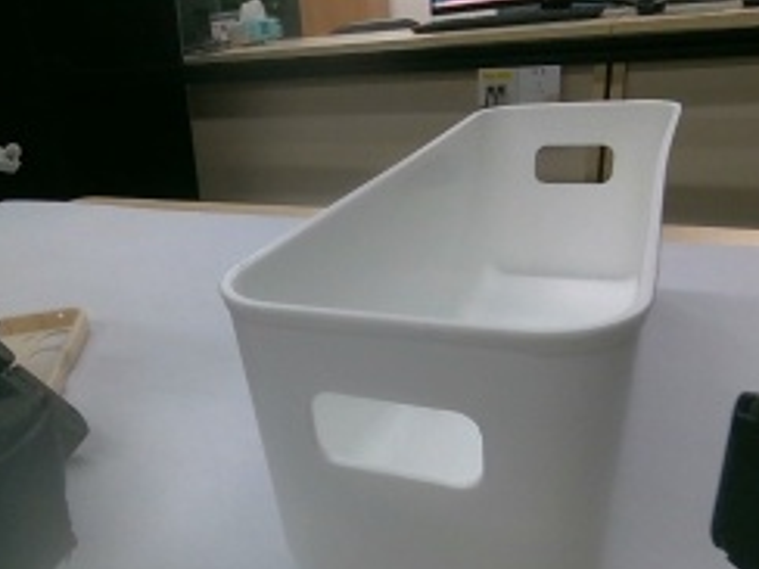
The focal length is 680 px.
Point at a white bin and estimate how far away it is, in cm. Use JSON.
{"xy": [449, 272], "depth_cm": 34.1}
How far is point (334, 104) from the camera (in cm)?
163.6
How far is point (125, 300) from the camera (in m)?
0.432
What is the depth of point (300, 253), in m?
0.200
